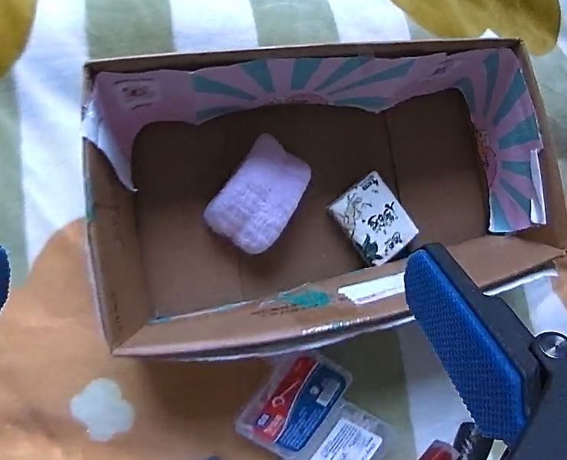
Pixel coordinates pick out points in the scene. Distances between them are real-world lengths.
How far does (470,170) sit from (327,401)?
219 millimetres

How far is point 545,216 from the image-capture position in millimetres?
324

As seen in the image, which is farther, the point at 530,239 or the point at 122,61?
the point at 530,239

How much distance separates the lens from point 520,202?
13.80 inches

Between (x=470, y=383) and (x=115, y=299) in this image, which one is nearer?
(x=470, y=383)

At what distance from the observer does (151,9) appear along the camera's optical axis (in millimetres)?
347

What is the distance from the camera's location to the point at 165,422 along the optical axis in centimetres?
31.9

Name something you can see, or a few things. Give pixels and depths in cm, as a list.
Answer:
- pink towel (258, 204): 33.4 cm
- tissue pack (373, 228): 36.1 cm
- box (124, 255): 29.3 cm

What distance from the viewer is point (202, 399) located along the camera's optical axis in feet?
1.071

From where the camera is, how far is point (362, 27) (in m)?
0.374

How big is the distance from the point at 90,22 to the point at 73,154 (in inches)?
4.44

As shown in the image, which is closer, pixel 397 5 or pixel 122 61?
pixel 122 61

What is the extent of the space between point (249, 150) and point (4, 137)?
190 millimetres

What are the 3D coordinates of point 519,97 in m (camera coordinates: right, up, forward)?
(0.186, 0.090, 0.325)

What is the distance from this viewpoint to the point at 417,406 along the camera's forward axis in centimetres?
35.0

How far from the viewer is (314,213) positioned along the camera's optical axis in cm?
36.5

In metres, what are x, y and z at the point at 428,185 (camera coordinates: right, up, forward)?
(0.120, 0.032, 0.379)

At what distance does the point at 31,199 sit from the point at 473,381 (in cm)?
31.5
